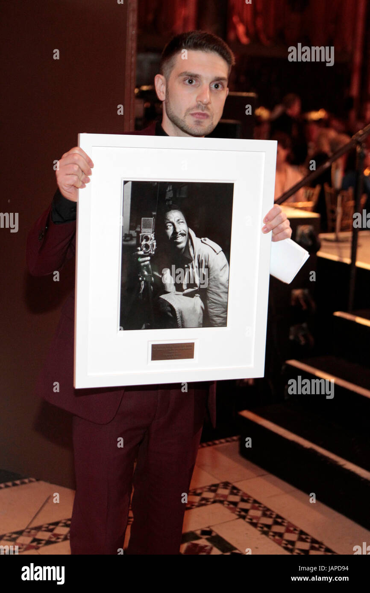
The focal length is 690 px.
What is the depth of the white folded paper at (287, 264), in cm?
189.9
